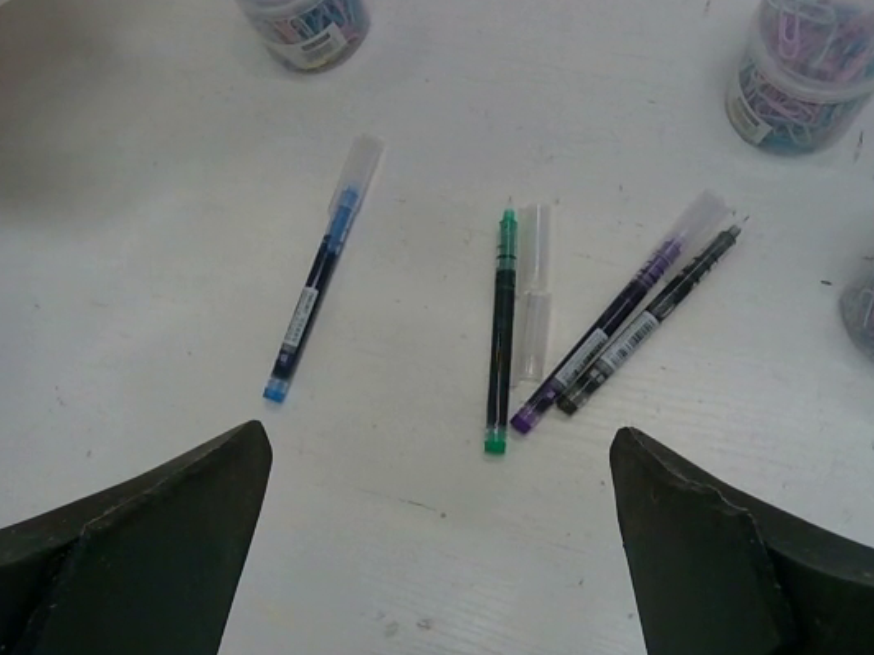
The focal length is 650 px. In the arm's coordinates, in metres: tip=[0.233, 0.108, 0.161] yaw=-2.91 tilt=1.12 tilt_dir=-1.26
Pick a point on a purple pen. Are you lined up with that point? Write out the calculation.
Purple pen: at (707, 210)
Going straight down, the gripper lands at: (502, 477)
Offset right in the picture ≈ 0.095 m
Offset up in the picture ≈ 0.121 m
Picture right, in the arm's axes = (cos(yaw), sin(yaw)) = (cos(-2.91), sin(-2.91)) = (-0.973, -0.230)
Picture up, in the arm's axes = (-sin(yaw), cos(yaw)) = (0.230, -0.973)
Move = offset right * picture right + offset up * picture up = 0.095 * (-0.973, -0.230) + 0.121 * (0.230, -0.973) = (-0.065, -0.140) m
Goal = tip + move = (0.233, 0.108) + (-0.065, -0.140) = (0.168, -0.032) m
Length of the move = sqrt((-0.065)^2 + (-0.140)^2) = 0.154 m
Lined up (within 0.02 m)? 0.154 >= 0.02, so no
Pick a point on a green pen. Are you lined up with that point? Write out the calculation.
Green pen: at (506, 237)
Going straight down, the gripper lands at: (502, 477)
Offset right in the picture ≈ 0.003 m
Offset up in the picture ≈ 0.112 m
Picture right, in the arm's axes = (cos(yaw), sin(yaw)) = (cos(-2.91), sin(-2.91)) = (-0.973, -0.230)
Picture up, in the arm's axes = (-sin(yaw), cos(yaw)) = (0.230, -0.973)
Move = offset right * picture right + offset up * picture up = 0.003 * (-0.973, -0.230) + 0.112 * (0.230, -0.973) = (0.023, -0.110) m
Goal = tip + move = (0.233, 0.108) + (0.023, -0.110) = (0.256, -0.002) m
Length of the move = sqrt(0.023^2 + (-0.110)^2) = 0.112 m
Lined up (within 0.02 m)? 0.112 >= 0.02, so no
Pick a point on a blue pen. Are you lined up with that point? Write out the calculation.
Blue pen: at (368, 150)
Going straight down, the gripper lands at: (502, 477)
Offset right in the picture ≈ -0.068 m
Offset up in the picture ≈ 0.165 m
Picture right, in the arm's axes = (cos(yaw), sin(yaw)) = (cos(-2.91), sin(-2.91)) = (-0.973, -0.230)
Picture up, in the arm's axes = (-sin(yaw), cos(yaw)) = (0.230, -0.973)
Move = offset right * picture right + offset up * picture up = -0.068 * (-0.973, -0.230) + 0.165 * (0.230, -0.973) = (0.104, -0.145) m
Goal = tip + move = (0.233, 0.108) + (0.104, -0.145) = (0.337, -0.037) m
Length of the move = sqrt(0.104^2 + (-0.145)^2) = 0.178 m
Lined up (within 0.02 m)? 0.178 >= 0.02, so no
